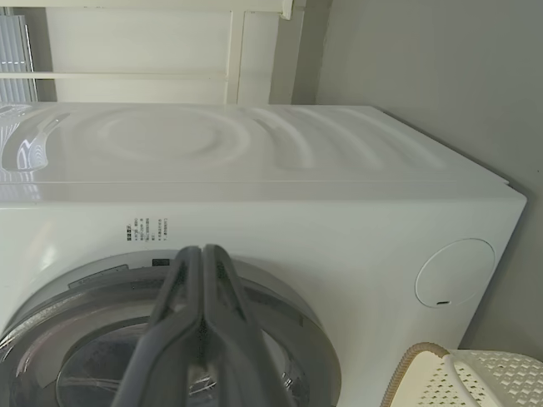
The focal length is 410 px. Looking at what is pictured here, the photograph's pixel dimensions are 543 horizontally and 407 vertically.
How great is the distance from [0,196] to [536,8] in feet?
2.075

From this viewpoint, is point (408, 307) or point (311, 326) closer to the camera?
point (311, 326)

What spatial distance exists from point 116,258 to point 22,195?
11.6 centimetres

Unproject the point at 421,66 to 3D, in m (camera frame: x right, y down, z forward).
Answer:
(0.244, -0.227, 0.724)

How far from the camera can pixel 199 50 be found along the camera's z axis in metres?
1.016

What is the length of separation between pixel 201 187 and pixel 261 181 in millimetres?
68

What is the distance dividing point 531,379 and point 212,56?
2.925 feet

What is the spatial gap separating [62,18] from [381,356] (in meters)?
0.967

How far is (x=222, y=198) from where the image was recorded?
424 mm

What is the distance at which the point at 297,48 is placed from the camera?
3.436ft

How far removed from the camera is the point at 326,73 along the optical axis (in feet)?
3.553

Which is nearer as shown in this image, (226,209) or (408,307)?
(226,209)

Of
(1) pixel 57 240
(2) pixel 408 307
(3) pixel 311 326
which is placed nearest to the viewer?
(1) pixel 57 240

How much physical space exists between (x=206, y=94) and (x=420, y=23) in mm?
536

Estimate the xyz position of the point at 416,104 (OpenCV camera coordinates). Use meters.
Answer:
(0.239, -0.166, 0.736)

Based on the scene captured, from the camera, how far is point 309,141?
0.568 meters

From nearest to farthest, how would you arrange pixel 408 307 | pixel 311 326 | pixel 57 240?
pixel 57 240 < pixel 311 326 < pixel 408 307

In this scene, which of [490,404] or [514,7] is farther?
[514,7]

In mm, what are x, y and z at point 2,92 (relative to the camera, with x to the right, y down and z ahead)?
(-656, -275, 899)

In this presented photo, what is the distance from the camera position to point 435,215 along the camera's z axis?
0.488 metres

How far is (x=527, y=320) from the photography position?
546 millimetres

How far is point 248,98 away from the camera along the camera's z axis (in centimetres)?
113.2

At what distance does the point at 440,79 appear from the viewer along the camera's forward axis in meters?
0.683
